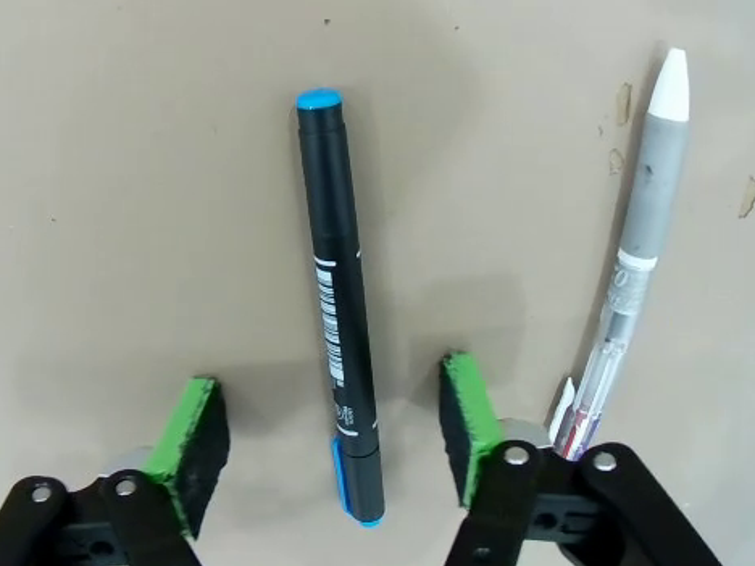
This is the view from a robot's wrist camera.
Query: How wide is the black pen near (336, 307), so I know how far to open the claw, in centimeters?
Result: approximately 1.0 centimeters
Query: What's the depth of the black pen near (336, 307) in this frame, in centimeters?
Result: approximately 13.1 centimeters
